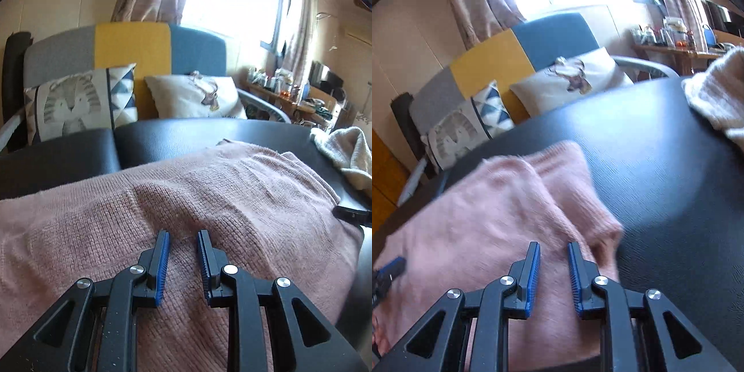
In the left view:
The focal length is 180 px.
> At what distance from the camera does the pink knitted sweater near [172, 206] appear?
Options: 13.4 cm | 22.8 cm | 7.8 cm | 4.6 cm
13.4 cm
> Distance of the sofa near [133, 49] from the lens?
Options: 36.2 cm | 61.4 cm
61.4 cm
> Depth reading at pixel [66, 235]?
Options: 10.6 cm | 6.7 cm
10.6 cm
